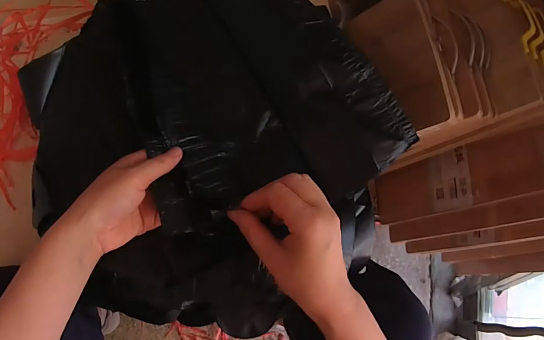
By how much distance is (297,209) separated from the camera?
0.28 metres

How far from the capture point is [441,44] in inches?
19.38

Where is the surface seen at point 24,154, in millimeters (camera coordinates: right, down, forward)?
(-336, -36, 421)

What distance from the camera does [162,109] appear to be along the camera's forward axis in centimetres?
35.9

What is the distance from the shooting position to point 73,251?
266mm

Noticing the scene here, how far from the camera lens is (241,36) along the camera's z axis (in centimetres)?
42.5

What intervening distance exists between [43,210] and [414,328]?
443mm

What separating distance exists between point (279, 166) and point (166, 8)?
0.803 feet

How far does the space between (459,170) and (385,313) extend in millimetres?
323

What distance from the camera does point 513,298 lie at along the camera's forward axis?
0.97 meters

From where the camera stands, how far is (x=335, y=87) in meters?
0.40

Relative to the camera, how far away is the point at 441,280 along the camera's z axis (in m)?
0.92

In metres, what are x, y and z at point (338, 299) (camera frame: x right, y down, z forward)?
(0.057, 0.104, 0.285)

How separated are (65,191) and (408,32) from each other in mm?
525

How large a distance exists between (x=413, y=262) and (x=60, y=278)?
35.11 inches

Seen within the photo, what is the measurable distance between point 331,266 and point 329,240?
21mm

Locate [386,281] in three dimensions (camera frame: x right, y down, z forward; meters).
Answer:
(0.155, 0.141, 0.450)

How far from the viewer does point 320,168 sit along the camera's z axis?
0.40 m
